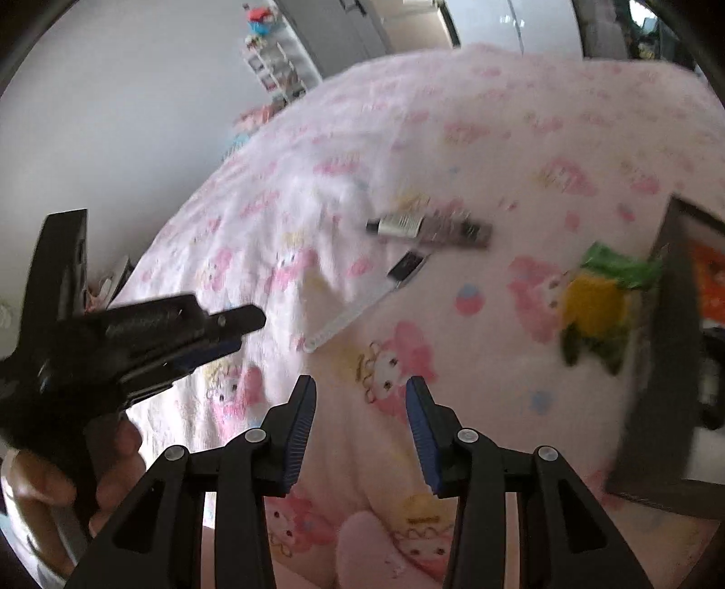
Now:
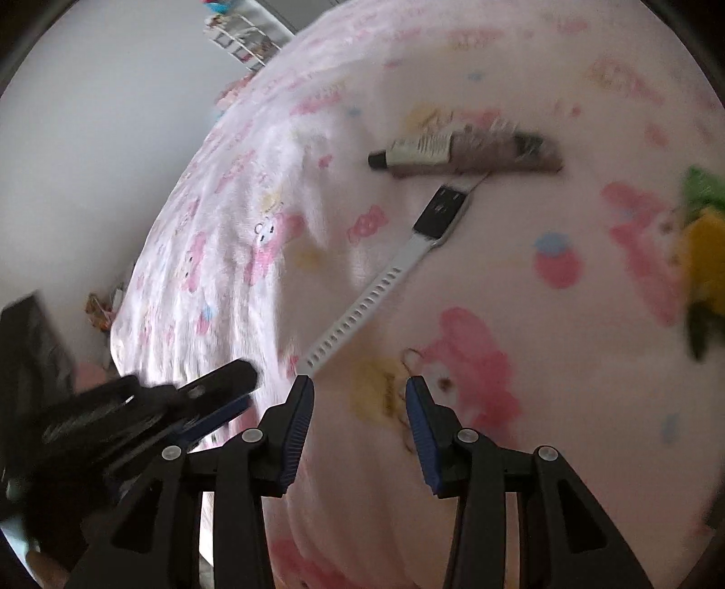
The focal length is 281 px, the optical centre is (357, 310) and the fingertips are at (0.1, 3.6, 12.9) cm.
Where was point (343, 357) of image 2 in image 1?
[332, 343]
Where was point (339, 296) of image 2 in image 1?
[334, 309]
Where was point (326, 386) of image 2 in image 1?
[320, 359]
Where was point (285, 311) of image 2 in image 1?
[298, 314]
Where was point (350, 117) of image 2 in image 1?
[359, 188]
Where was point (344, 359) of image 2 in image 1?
[332, 345]
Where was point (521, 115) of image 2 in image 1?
[474, 206]
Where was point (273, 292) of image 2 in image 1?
[290, 301]
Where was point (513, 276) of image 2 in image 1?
[441, 306]
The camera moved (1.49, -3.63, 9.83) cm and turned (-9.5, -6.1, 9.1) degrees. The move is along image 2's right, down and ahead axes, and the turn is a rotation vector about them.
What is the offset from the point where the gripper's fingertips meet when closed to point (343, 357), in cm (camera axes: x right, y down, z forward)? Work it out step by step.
In image 1: (332, 343)
Lens distortion: small
Without the rotation = (332, 343) rotated by (9.5, 6.1, -9.1) degrees = (364, 298)
Disparity in y = 298 - 357 = -59 px
Pixels from centre = 298 - 310 = -12 px
Depth = (focal length * move down - pixels from centre * move ahead) / disparity = (281 * (-3.63) - (-12) * 9.83) / (-59) = (-1020.03 - (-117.96)) / (-59) = -902.07 / (-59) = 15.3 cm
Right of the camera = (x - centre x) * depth / focal length = (343 - 357) * 15.3 / 281 = -0.8 cm
Down from the camera = (y - centre y) * depth / focal length = (357 - 310) * 15.3 / 281 = 2.6 cm
Offset = (right, down, depth) - fingertips = (-0.8, 2.6, 15.3) - (0.1, 3.6, 12.9) = (-0.9, -1.0, 2.4) cm
Is that point where the fingertips would close? no
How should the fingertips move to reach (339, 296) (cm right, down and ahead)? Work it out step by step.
In image 1: (334, 309)
Lens distortion: small
Without the rotation = (334, 309) rotated by (9.5, 6.1, -9.1) degrees = (360, 264)
Disparity in y = 264 - 296 = -32 px
Pixels from centre = 264 - 310 = -46 px
Depth = (focal length * move down - pixels from centre * move ahead) / disparity = (281 * (-3.63) - (-46) * 9.83) / (-32) = (-1020.03 - (-452.18)) / (-32) = -567.85 / (-32) = 17.7 cm
Right of the camera = (x - centre x) * depth / focal length = (339 - 357) * 17.7 / 281 = -1.1 cm
Down from the camera = (y - centre y) * depth / focal length = (296 - 310) * 17.7 / 281 = -0.9 cm
Offset = (right, down, depth) - fingertips = (-1.1, -0.9, 17.7) - (0.1, 3.6, 12.9) = (-1.2, -4.5, 4.8) cm
Is that point where the fingertips would close? no
